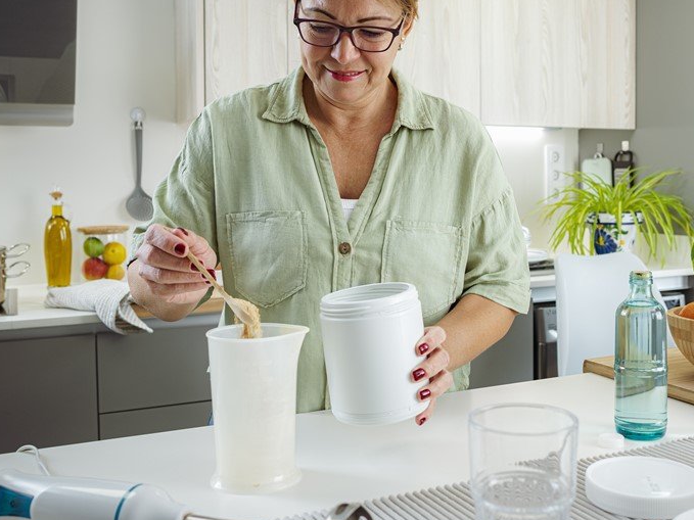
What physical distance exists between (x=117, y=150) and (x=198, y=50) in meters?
0.52

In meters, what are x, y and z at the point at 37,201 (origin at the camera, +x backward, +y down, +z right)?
(-2.87, -0.20, -1.04)

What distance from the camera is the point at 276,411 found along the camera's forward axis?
95 cm

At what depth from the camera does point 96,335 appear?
2380mm

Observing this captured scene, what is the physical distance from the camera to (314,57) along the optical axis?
1377mm

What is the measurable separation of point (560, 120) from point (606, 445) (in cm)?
234

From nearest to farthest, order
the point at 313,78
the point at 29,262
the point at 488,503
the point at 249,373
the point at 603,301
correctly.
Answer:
the point at 488,503 → the point at 249,373 → the point at 313,78 → the point at 603,301 → the point at 29,262

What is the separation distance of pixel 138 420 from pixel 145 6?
1468 millimetres

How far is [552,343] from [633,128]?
3.76 ft

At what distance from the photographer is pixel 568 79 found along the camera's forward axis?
321 cm

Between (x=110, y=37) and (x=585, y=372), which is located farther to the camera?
(x=110, y=37)

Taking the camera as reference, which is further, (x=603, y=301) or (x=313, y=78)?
(x=603, y=301)

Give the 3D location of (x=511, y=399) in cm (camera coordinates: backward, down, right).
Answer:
(-134, 23, 27)

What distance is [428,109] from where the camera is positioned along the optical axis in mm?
1538

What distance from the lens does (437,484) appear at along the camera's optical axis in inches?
38.4

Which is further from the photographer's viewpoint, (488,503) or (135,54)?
(135,54)

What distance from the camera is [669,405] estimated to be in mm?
1280

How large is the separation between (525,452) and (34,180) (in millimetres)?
2499

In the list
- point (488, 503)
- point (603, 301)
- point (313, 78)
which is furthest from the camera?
point (603, 301)

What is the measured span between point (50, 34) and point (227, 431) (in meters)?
1.97

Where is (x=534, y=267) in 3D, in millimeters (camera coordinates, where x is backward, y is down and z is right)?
(-3006, 28, 706)

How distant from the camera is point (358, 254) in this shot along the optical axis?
4.84 ft

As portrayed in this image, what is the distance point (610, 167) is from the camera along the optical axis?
3.45 metres
